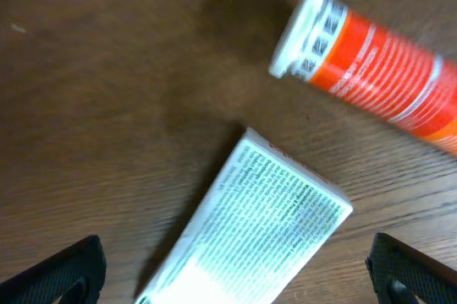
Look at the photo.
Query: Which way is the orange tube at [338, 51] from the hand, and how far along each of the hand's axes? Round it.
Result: 0.03 m to the right, 0.06 m up and 0.02 m forward to get there.
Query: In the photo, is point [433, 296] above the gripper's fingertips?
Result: No.
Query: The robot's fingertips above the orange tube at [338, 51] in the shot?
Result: No.
